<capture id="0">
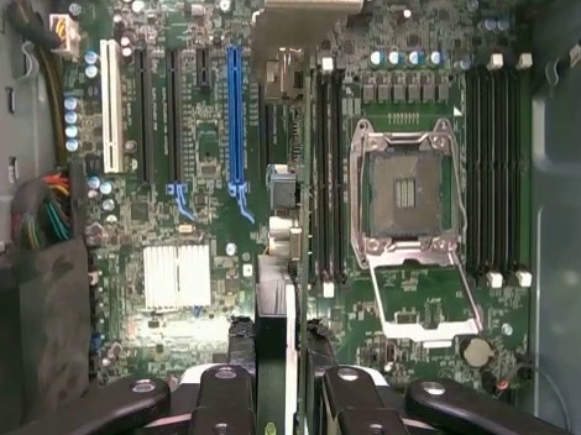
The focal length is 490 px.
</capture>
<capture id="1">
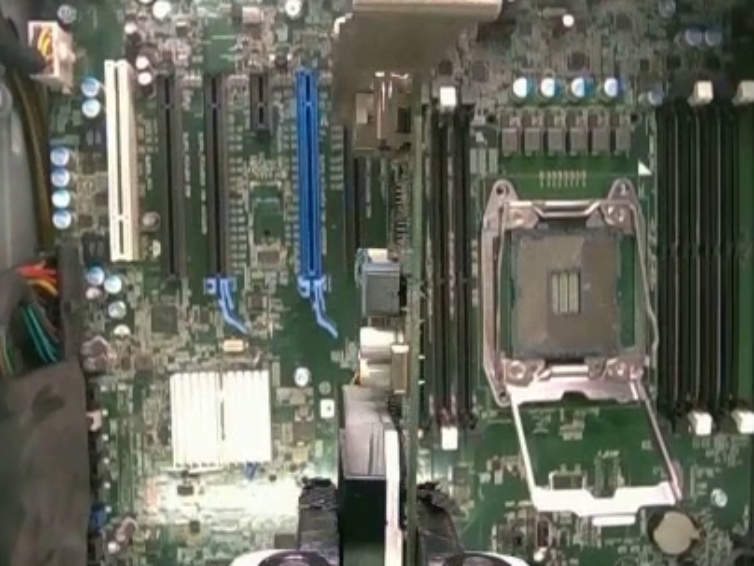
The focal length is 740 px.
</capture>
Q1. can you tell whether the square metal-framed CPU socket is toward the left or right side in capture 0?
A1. Right

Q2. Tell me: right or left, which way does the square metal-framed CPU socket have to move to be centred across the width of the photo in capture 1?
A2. Left

